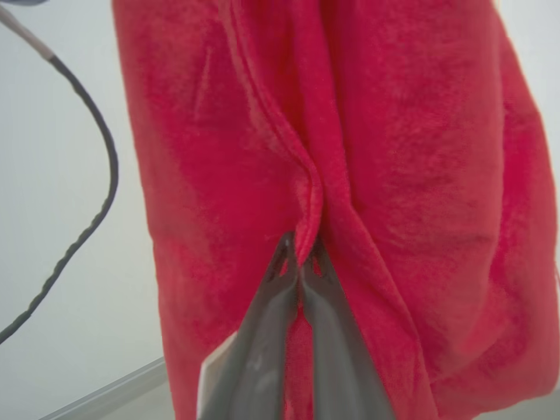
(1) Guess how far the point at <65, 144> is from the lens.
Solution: ~22.9 in
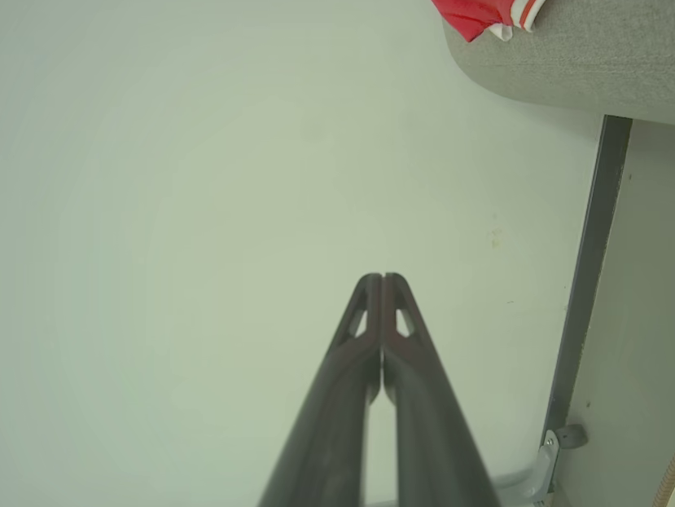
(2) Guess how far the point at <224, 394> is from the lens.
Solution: ~30.1 in
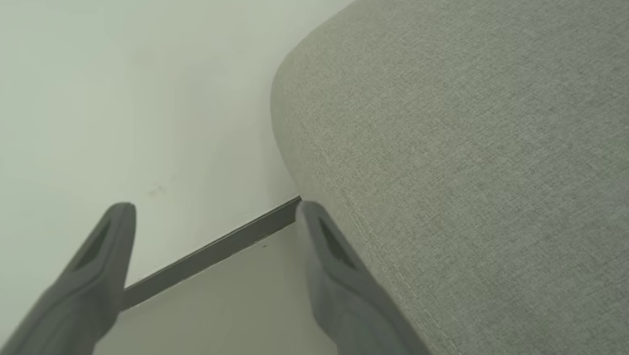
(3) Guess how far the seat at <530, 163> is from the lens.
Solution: ~9.8 in
